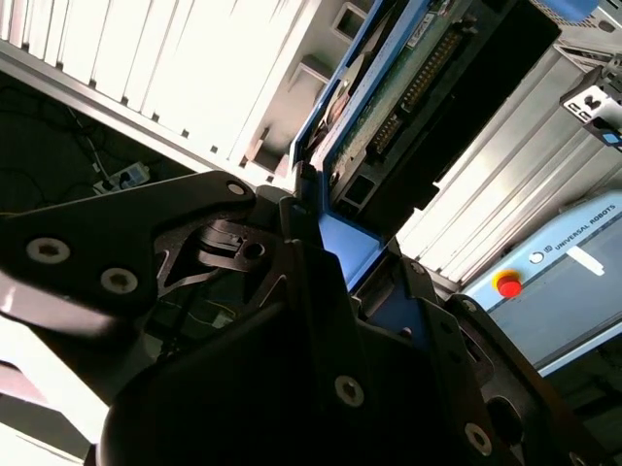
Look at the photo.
Distance from camera: which is greater, pixel column 15, row 163 or pixel column 52, row 37? Reply in plain English.
Pixel column 15, row 163 is further.
Distance from camera: which is greater, pixel column 48, row 448 or pixel column 27, row 57? Reply in plain English.
Pixel column 27, row 57 is further.
Distance from camera: which is greater, pixel column 204, row 75 or pixel column 601, row 120? Reply in plain English.
Pixel column 204, row 75 is further.
At what distance from the camera does pixel column 33, row 135 appear? Reply in plain English.
Pixel column 33, row 135 sits about 132.5 cm away.
Taking depth into account, what's the distance between pixel column 15, row 163 and pixel column 33, row 135? Reply in plain English.
Estimated: 15.1 cm.
